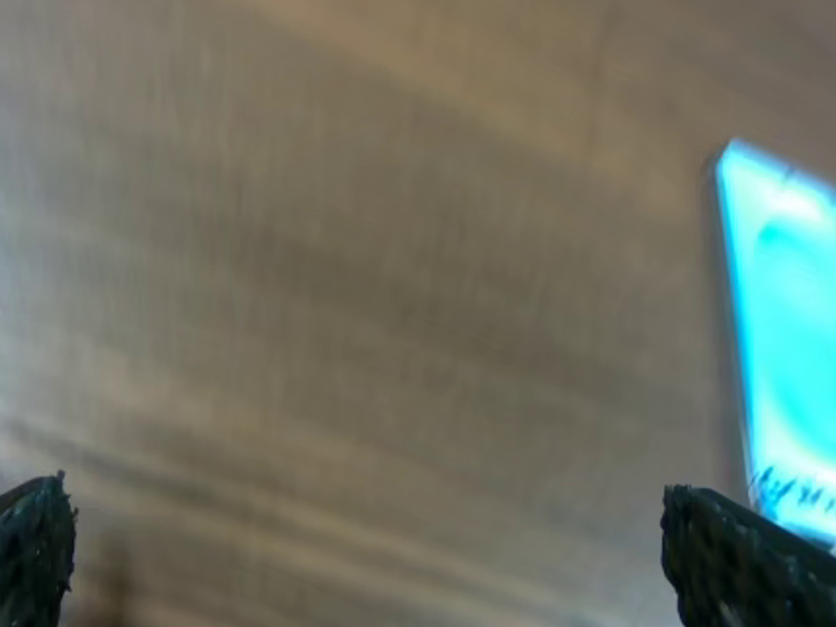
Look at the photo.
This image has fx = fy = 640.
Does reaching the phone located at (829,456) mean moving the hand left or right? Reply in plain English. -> My answer: right.
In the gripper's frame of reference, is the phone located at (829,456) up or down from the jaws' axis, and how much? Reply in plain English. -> Go 6.3 cm down.
